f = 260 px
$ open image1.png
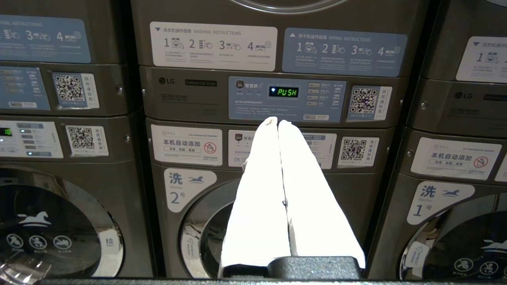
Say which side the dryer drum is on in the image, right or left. left
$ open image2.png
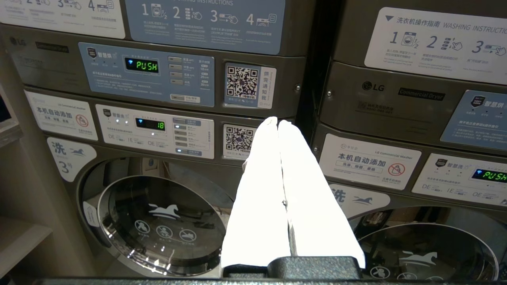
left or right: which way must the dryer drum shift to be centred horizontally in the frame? right
